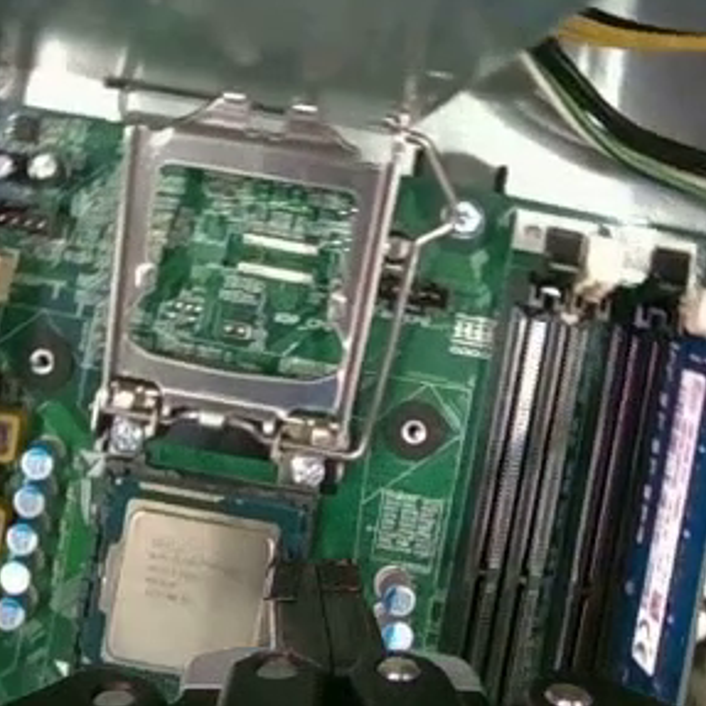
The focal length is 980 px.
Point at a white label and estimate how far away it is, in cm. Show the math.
Position in the image: (692, 382)
Opposite edges: (642, 666), (695, 373)
Size in the image = √((695 - 642)² + (666 - 373)²) = 298 px
Real size ≈ 5.4 cm
Depth = focal length · real size / size in the image = 980 · 5.4 / 298 = 17.8 cm
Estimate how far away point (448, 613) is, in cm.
19.4
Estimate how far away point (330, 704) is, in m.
0.11
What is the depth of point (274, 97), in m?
0.18
